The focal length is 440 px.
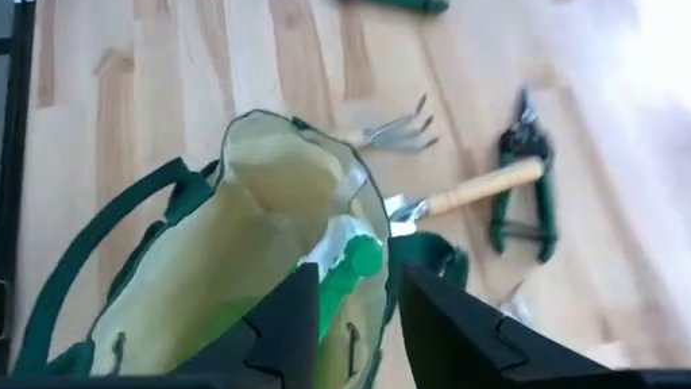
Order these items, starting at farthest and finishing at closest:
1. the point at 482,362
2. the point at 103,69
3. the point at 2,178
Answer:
the point at 103,69 → the point at 2,178 → the point at 482,362

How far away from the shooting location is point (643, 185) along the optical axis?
0.384m

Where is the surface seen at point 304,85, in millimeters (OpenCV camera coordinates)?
(-38, -100, 407)

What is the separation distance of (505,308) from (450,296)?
0.938 ft

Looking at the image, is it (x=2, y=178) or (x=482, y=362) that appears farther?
(x=2, y=178)

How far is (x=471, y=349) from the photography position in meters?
0.065

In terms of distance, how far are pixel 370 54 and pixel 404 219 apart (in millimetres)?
168

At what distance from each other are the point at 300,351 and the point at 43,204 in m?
0.372

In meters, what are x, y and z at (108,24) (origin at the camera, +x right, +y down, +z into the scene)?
(-0.233, -0.167, 0.424)

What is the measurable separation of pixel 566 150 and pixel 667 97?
0.117 meters

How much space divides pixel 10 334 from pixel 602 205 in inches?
18.84

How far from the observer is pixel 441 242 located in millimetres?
214

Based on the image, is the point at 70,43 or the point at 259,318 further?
the point at 70,43

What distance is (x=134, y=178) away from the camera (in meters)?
0.365

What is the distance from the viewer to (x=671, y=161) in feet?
1.291

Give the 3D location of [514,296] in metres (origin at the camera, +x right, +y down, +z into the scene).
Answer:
(0.132, 0.080, 0.344)

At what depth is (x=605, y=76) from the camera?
1.391 ft

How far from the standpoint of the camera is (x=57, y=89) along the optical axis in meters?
0.395

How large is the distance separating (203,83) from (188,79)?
0.015 metres

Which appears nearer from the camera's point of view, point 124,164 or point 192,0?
point 124,164

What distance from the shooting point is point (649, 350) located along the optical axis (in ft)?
1.096

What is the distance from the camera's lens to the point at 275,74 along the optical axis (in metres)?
0.410

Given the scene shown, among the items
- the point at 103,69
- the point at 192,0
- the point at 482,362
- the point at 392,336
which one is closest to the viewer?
the point at 482,362
